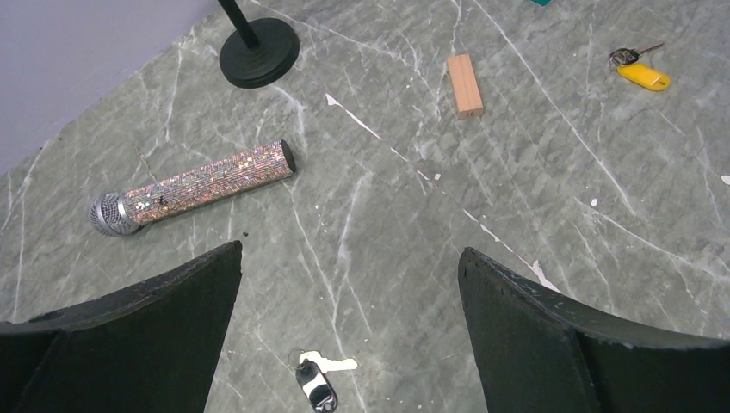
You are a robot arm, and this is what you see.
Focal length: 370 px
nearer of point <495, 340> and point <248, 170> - Point <495, 340>
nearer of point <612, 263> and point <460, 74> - Point <612, 263>
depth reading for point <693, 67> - 36.1cm
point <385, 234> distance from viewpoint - 36.5cm
